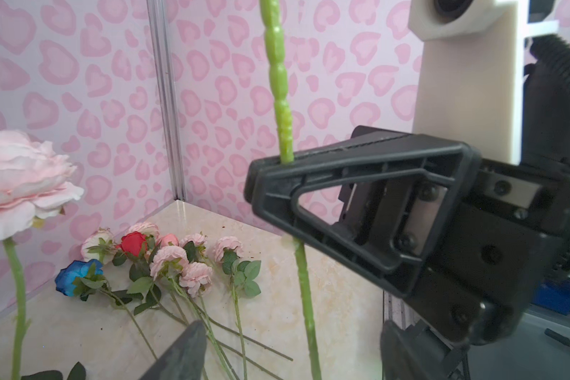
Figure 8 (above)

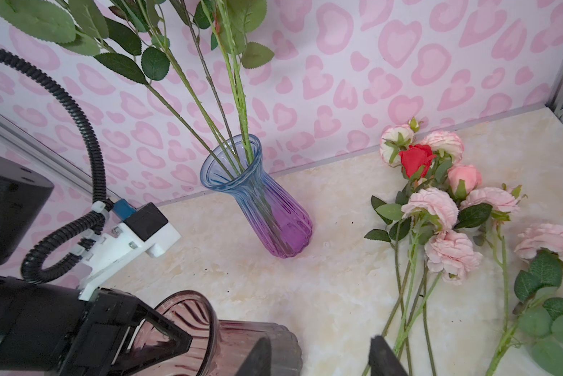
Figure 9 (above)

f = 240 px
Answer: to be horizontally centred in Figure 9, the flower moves left.
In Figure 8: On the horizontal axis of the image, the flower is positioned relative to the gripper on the left.
